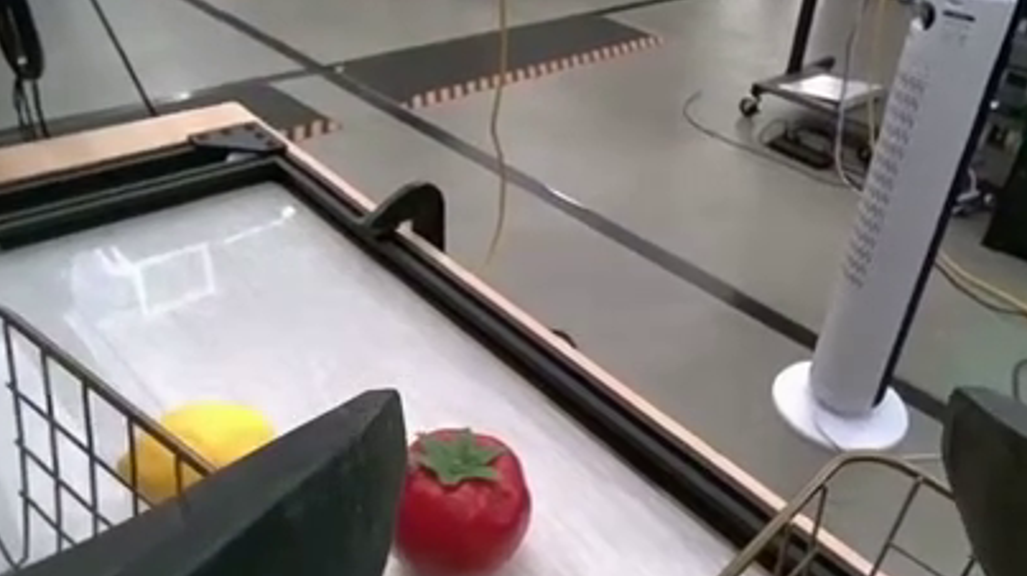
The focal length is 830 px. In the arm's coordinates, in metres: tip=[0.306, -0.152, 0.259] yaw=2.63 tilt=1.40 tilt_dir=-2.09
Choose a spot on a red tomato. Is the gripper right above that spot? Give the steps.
Red tomato: at (457, 498)
Where the gripper would land: below the image
Gap right in the image ≈ -0.058 m
Gap up in the image ≈ 0.181 m
Image right, in the arm's axes = (cos(yaw), sin(yaw)) = (cos(2.63), sin(2.63)) = (-0.872, 0.490)
Image up, in the arm's axes = (-sin(yaw), cos(yaw)) = (-0.490, -0.872)
Move = gap right · image right + gap up · image up = -0.058 · (-0.872, 0.490) + 0.181 · (-0.490, -0.872) = (-0.038, -0.186) m
Target = tip + move = (0.306, -0.152) + (-0.038, -0.186) = (0.268, -0.338) m
Distance to move = √((-0.038)² + (-0.186)²) = 0.190 m
Lined up (within 0.02 m)? 0.190 ≥ 0.02, so no
